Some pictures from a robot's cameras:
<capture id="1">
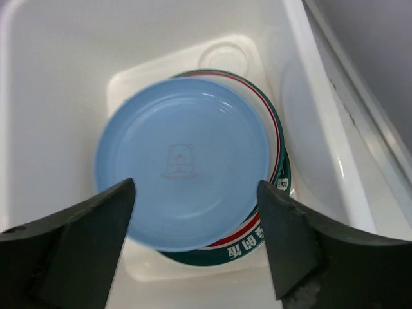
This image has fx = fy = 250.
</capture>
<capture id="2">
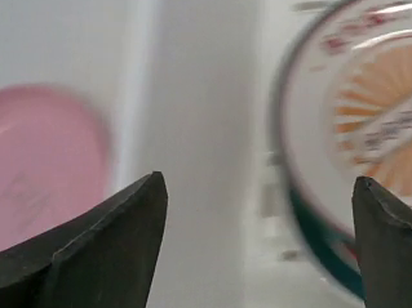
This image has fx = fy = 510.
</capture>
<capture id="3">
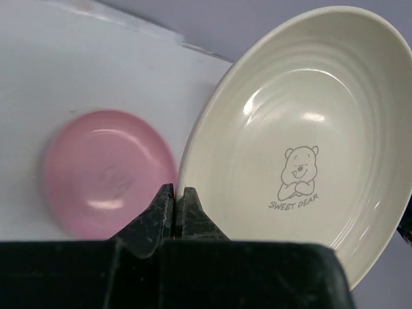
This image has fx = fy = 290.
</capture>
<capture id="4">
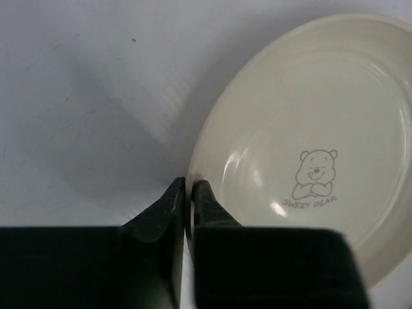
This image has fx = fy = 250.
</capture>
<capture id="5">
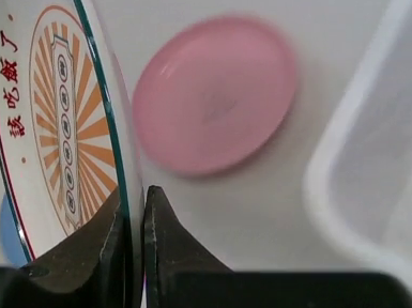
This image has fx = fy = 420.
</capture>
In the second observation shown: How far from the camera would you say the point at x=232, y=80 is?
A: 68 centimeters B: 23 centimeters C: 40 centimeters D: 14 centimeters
C
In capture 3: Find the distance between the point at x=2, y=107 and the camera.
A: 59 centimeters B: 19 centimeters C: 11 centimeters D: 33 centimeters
D
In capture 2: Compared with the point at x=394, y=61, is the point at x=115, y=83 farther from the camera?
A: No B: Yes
B
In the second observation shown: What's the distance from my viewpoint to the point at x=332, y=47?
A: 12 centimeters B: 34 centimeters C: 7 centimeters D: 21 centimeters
B
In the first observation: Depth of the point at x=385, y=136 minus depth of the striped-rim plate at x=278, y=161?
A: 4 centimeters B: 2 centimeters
A
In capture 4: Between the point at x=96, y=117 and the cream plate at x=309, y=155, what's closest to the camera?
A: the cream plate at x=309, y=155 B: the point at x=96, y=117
B
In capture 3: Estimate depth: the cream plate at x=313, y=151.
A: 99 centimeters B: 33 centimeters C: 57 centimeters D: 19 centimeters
D
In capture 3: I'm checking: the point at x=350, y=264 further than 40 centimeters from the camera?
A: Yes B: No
B
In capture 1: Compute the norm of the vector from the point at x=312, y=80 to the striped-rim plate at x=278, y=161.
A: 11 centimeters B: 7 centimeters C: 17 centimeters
A
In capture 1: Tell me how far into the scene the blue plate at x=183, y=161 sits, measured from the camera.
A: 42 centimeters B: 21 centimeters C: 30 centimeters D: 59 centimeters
C
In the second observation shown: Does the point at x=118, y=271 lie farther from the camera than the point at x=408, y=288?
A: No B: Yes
B
